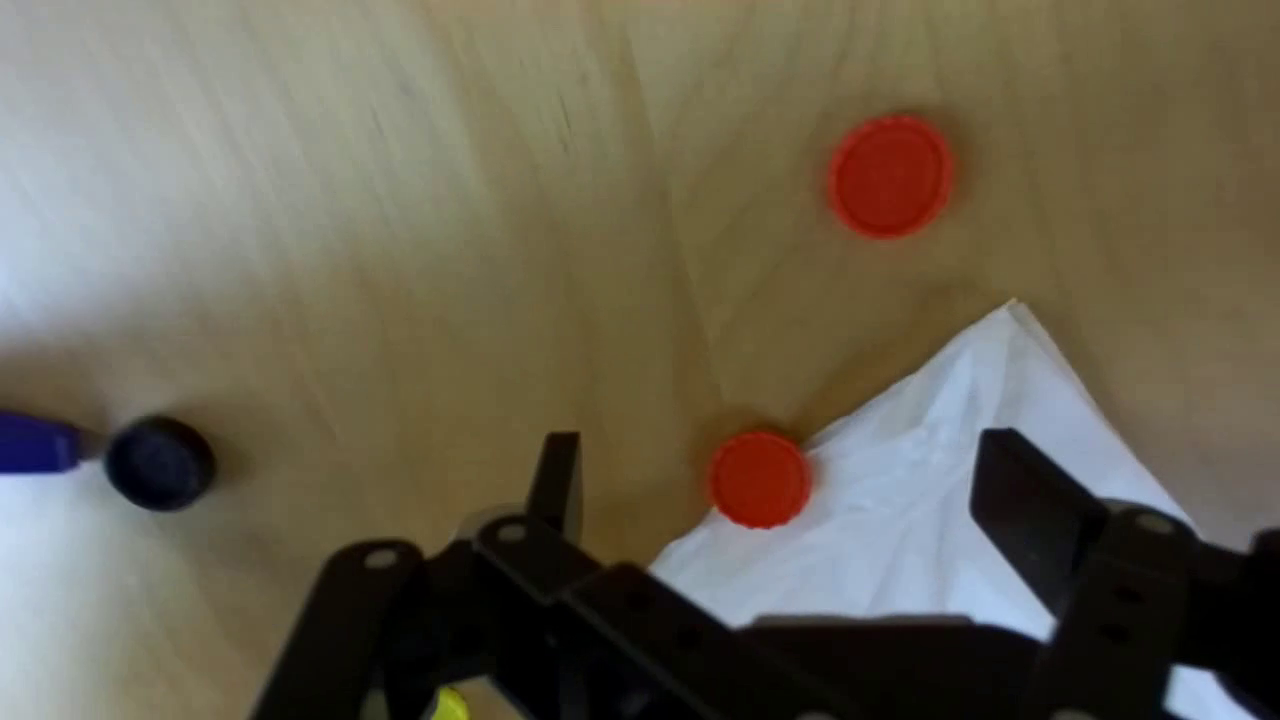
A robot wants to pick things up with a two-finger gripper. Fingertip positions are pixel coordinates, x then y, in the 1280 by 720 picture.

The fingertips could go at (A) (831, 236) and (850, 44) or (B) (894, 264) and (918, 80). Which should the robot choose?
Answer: B

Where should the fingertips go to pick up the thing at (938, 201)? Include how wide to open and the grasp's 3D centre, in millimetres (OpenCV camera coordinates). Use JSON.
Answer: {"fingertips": [[835, 265], [942, 79]], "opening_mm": 53, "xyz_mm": [64, -50, 197]}

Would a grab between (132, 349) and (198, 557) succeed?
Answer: Yes

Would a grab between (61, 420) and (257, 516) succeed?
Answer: No

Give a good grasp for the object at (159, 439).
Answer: [[157, 552], [174, 358]]

